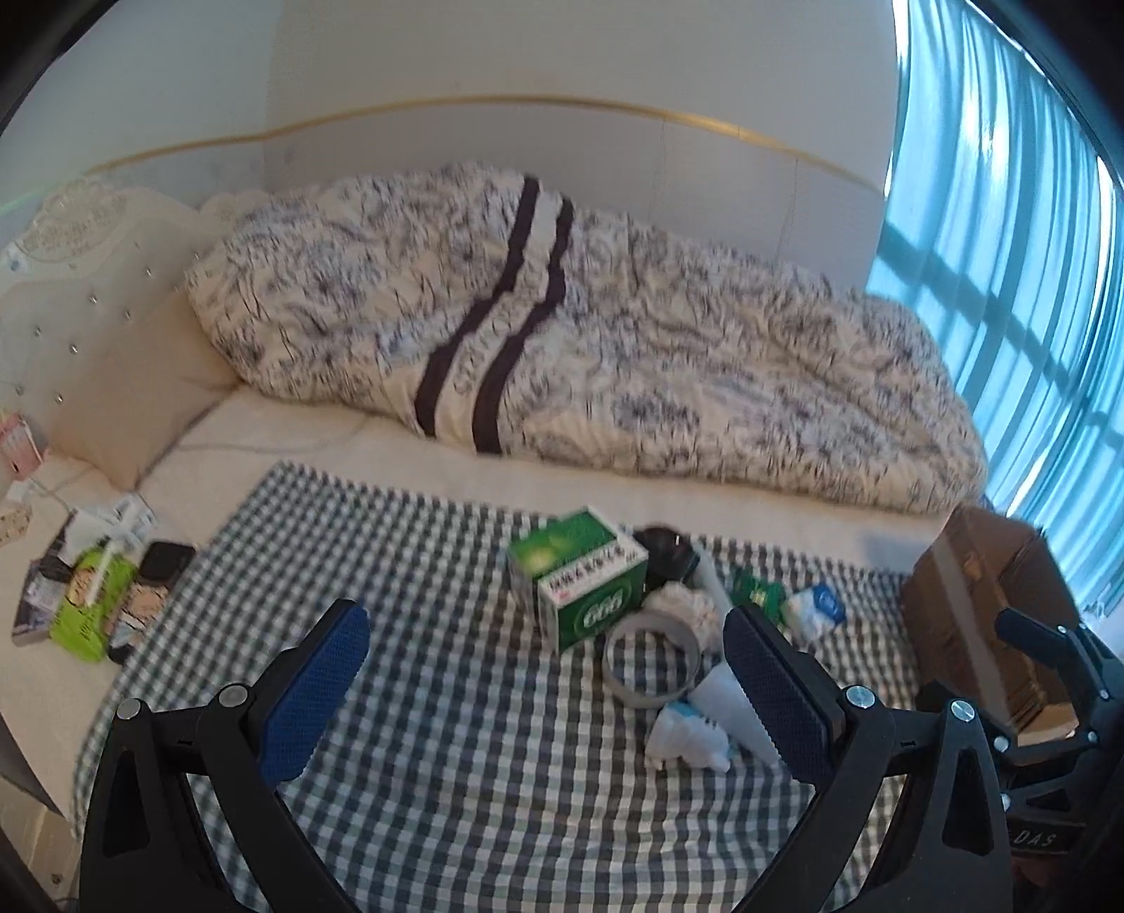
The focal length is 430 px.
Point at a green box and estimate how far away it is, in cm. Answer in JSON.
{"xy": [579, 572], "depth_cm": 32.9}
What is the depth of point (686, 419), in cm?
54.1
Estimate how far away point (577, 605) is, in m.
0.318
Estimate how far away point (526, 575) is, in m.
0.336
